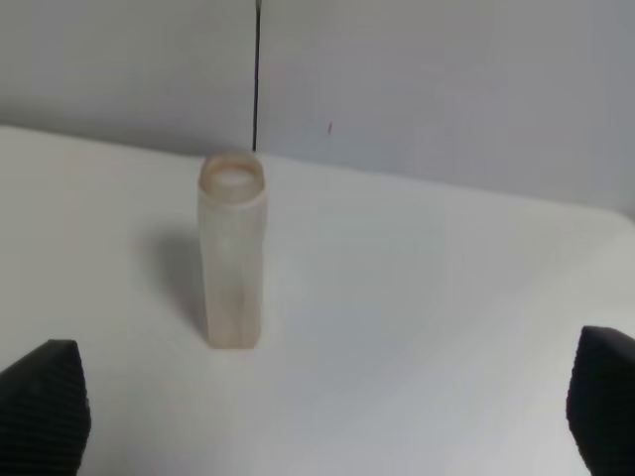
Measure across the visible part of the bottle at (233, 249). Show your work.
Real span ≈ 3.9 cm
Edge pixels: (200, 249), (263, 249)
Span in the image = 263 - 200 = 63 px
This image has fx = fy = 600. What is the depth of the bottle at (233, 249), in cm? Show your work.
Depth = focal length × real span / span in the image = 600 × 3.9 / 63 = 37.1 cm
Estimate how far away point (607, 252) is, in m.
0.55
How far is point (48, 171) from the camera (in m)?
0.55
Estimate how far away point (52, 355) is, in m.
0.10
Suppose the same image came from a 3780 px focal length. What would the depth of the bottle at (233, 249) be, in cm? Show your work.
Depth = focal length × real span / span in the image = 3780 × 3.9 / 63 = 234.0 cm
